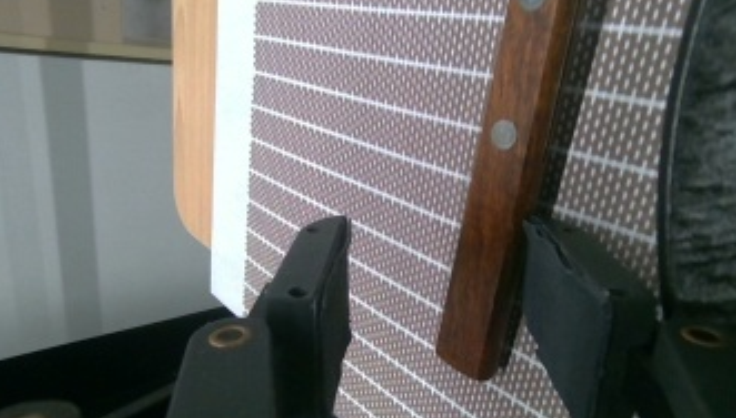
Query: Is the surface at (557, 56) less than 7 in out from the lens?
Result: Yes
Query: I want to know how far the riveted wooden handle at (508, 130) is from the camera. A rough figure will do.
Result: Approx. 3 in
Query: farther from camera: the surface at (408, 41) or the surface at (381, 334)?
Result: The surface at (381, 334)
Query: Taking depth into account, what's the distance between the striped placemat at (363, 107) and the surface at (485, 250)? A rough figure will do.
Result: Approx. 3 in
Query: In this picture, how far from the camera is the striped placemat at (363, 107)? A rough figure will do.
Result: Approx. 6 in
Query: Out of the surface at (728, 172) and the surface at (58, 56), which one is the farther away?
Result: The surface at (58, 56)
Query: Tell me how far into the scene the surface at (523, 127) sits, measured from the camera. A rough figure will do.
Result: Approx. 3 in
